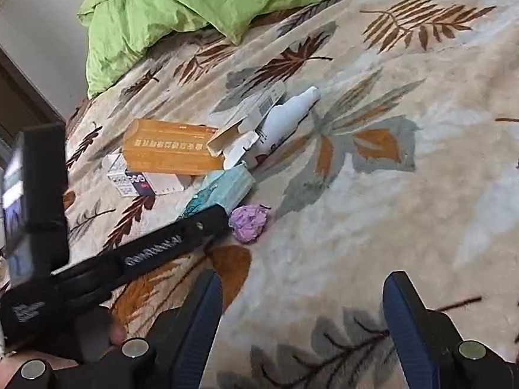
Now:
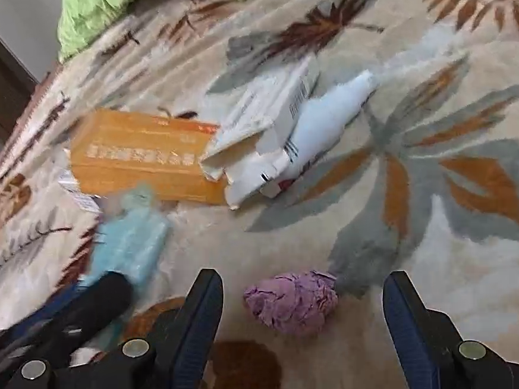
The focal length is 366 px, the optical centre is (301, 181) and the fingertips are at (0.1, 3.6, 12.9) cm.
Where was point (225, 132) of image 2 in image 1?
[221, 129]
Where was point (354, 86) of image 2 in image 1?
[303, 96]
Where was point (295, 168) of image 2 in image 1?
[265, 147]
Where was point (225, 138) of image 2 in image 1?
[220, 131]
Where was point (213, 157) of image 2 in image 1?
[213, 142]
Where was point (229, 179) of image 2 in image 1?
[225, 156]
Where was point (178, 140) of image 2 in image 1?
[193, 136]
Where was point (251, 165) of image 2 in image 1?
[237, 143]
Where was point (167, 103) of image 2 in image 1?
[184, 121]
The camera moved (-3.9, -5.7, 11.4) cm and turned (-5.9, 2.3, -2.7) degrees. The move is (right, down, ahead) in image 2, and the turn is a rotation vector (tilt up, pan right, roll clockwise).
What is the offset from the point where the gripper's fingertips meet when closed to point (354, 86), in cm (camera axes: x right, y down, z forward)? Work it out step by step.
Match in image 1: (303, 96)
Lens distortion: small
With the camera's turn undone = (303, 96) rotated by (5.9, -2.3, 2.7) degrees = (293, 55)
Disparity in x = 293 - 354 = -61 px
Pixels from centre = 293 - 301 = -8 px
Depth = (focal length * move right - pixels from centre * move ahead) / disparity = (366 * (-3.9) - (-8) * 11.4) / (-61) = (-1427.4 - (-91.2)) / (-61) = -1336.2 / (-61) = 21.9 cm
Right of the camera ~ 3.2 cm
Down from the camera ~ -5.9 cm
Offset = (right, down, depth) - fingertips = (3.2, -5.9, 21.9) - (0.1, 3.6, 12.9) = (3.1, -9.5, 9.0) cm
Between the fingers? no
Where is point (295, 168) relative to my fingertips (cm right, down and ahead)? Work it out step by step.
Match in image 1: (265, 147)
Lens distortion: small
With the camera's turn undone = (265, 147) rotated by (5.9, -2.3, 2.7) degrees = (252, 106)
Disparity in y = 106 - 168 = -62 px
Pixels from centre = 106 - 181 = -75 px
Depth = (focal length * move down - pixels from centre * move ahead) / disparity = (366 * (-5.7) - (-75) * 11.4) / (-62) = (-2086.2 - (-855)) / (-62) = -1231.2 / (-62) = 19.9 cm
Right of the camera = (x - centre x) * depth / focal length = (295 - 301) * 19.9 / 366 = -0.3 cm
Down from the camera = (y - centre y) * depth / focal length = (168 - 181) * 19.9 / 366 = -0.7 cm
Offset = (right, down, depth) - fingertips = (-0.3, -0.7, 19.9) - (0.1, 3.6, 12.9) = (-0.4, -4.3, 7.0) cm
Between the fingers? no
